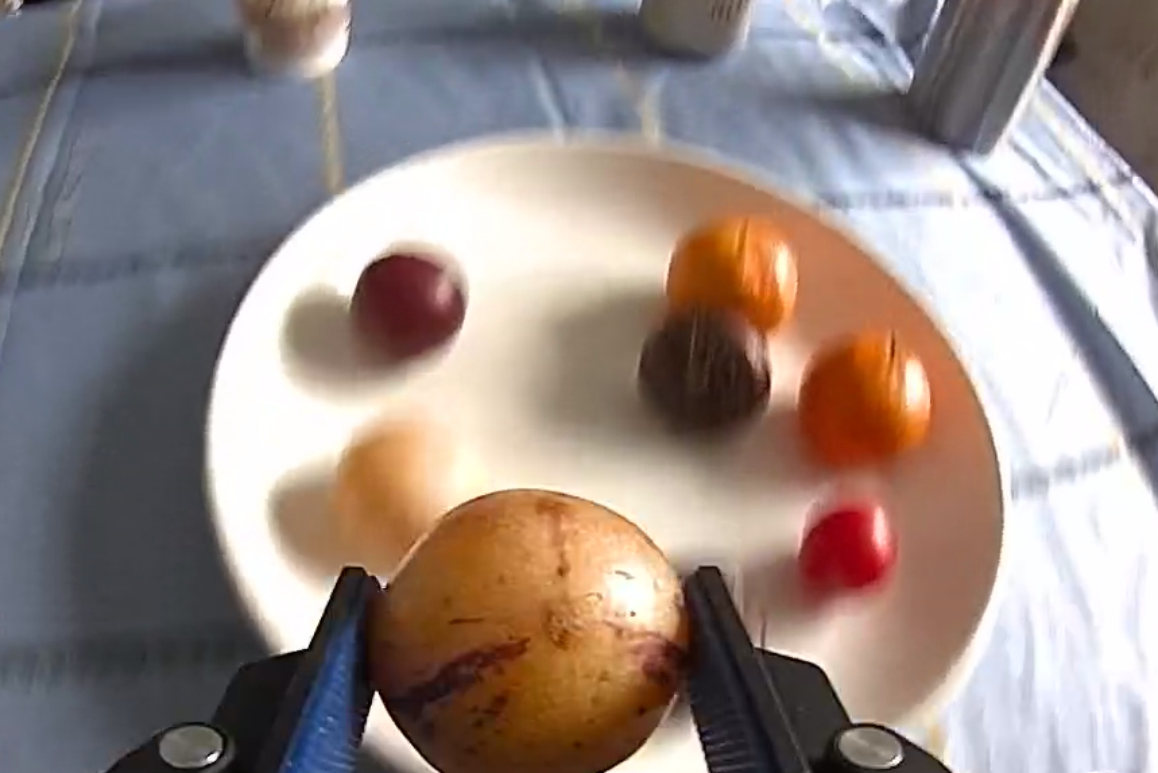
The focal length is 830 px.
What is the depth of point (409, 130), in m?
0.38
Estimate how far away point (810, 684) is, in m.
0.09
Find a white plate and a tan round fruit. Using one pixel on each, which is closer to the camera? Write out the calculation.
White plate: at (557, 236), depth ≈ 32.1 cm
Tan round fruit: at (527, 644), depth ≈ 9.8 cm
Compare the depths: 9.8 < 32.1
Closer: tan round fruit
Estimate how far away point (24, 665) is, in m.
0.21
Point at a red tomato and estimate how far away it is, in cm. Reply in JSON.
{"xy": [849, 547], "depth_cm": 22.4}
